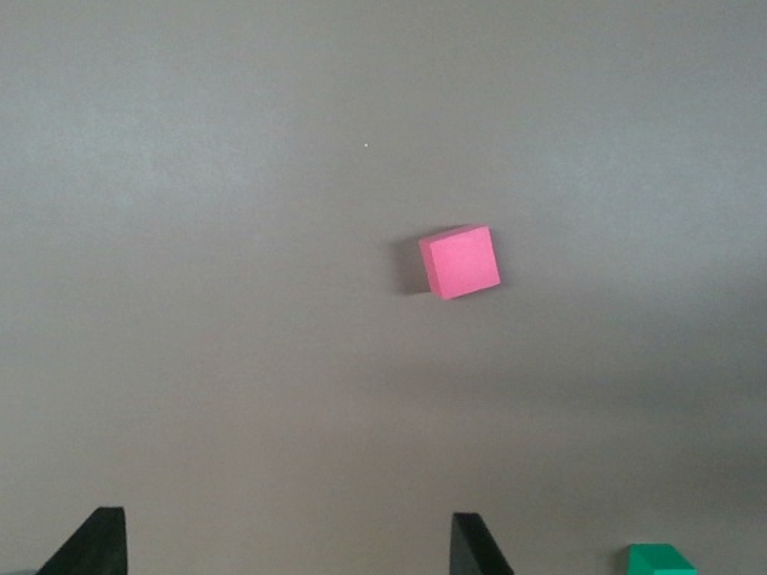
Alignment to the pink cube, two components please: lateral and vertical. Report lengths in cm. Format: JSON Positive means right and down. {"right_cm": 14, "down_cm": -10}
Advance the TCP 100 centimetres along its approach direction: would it remain short of the pink cube? Format: JSON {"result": false}
